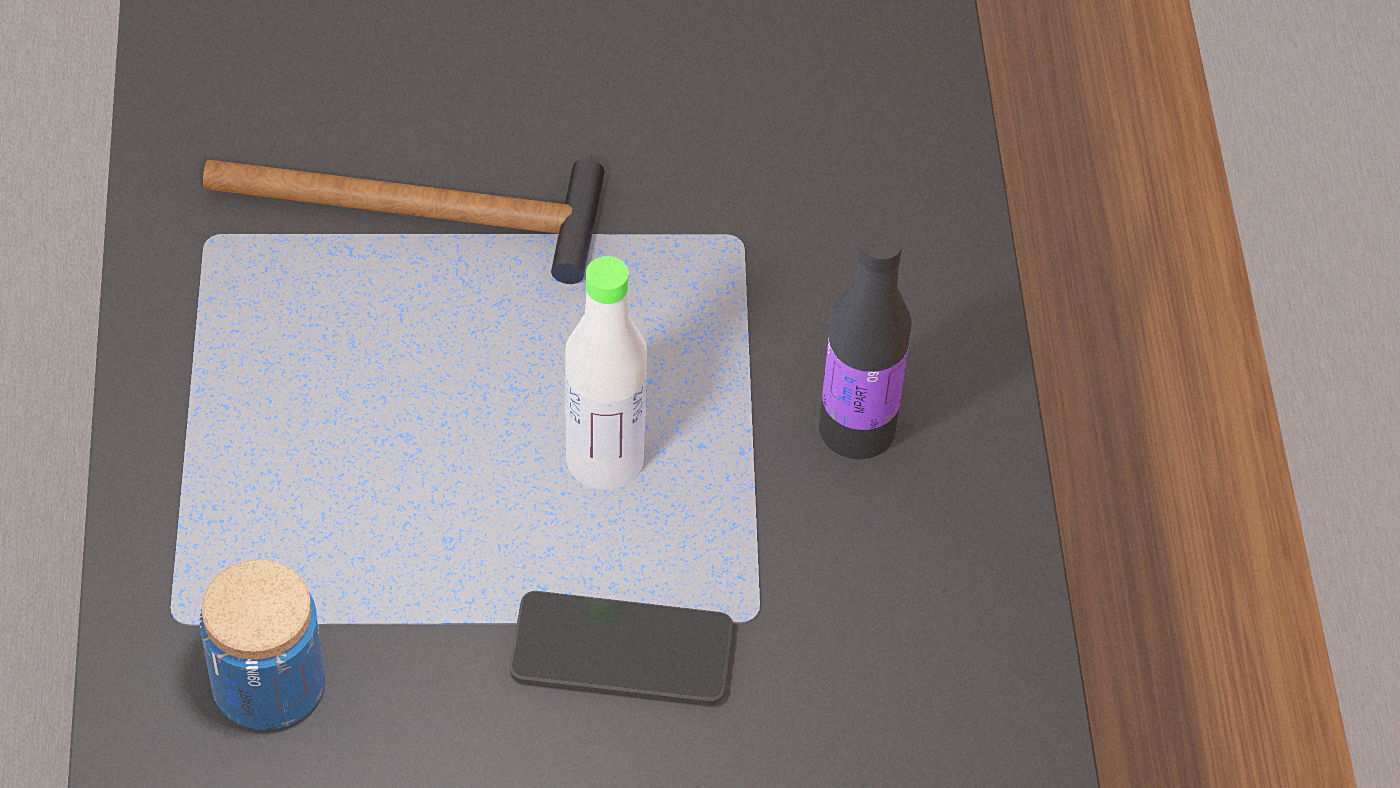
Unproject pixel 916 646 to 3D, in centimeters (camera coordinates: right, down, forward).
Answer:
(16.1, 18.7, 224.2)

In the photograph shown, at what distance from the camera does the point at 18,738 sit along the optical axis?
3.003 metres

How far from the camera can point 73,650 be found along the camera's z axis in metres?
3.064

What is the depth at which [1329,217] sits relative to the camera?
135.86 inches

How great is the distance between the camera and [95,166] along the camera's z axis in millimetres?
3435

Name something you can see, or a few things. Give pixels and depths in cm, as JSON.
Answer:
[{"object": "hammer", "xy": [435, 203], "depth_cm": 244.2}, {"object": "jar", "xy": [262, 644], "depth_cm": 209.4}]

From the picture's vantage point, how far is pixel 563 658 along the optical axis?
7.263 feet

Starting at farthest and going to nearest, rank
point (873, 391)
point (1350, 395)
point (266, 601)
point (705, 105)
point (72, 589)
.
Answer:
point (1350, 395)
point (72, 589)
point (705, 105)
point (873, 391)
point (266, 601)

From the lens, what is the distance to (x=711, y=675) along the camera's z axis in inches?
86.99

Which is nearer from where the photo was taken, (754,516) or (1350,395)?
(754,516)

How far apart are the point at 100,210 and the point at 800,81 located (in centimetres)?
112.9

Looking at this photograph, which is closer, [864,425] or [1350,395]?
[864,425]

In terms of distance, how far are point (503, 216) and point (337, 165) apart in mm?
157

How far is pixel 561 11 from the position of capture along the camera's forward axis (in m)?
2.603

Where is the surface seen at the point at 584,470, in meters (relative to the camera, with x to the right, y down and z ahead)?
(-0.088, 0.058, 2.298)

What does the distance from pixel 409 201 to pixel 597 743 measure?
1.671ft

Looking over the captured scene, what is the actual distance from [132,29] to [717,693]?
2.677 ft

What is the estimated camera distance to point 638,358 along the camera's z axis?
220.4cm
